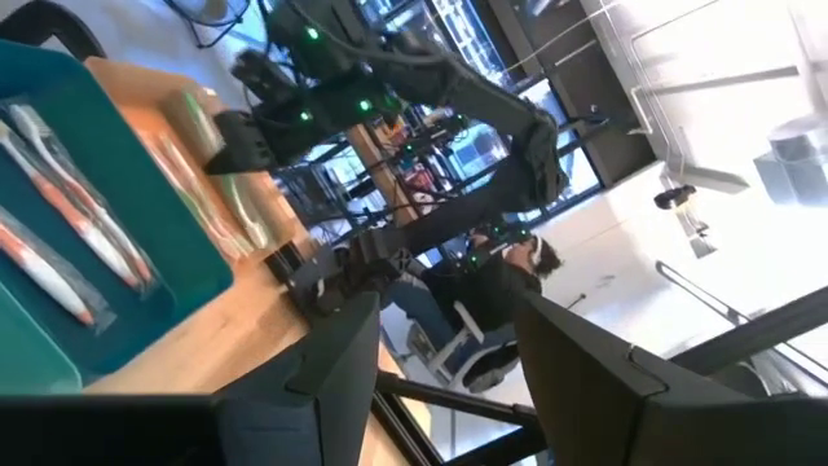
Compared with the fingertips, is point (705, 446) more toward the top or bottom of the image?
bottom
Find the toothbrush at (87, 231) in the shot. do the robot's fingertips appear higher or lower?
lower
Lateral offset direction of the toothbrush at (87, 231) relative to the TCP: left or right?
left
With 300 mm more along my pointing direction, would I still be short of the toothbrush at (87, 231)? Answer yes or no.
no
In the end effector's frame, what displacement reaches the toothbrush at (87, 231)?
299 mm left, 63 mm down, 245 mm forward
